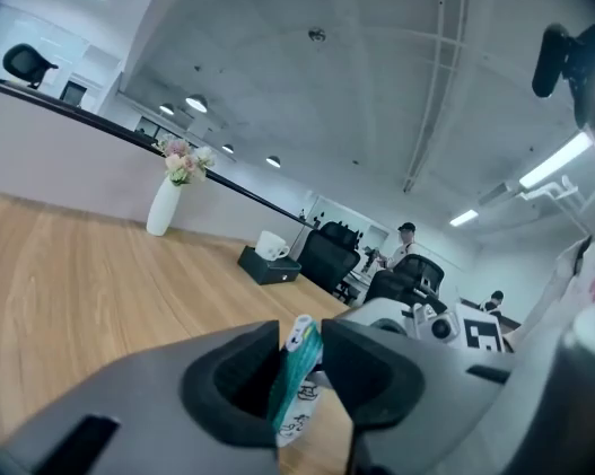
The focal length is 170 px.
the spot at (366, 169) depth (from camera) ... 4554 mm.
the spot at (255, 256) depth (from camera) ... 581 mm.
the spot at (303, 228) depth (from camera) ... 1484 mm.
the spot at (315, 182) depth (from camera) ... 5049 mm.
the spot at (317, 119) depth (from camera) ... 3447 mm.
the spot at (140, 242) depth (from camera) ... 374 mm.
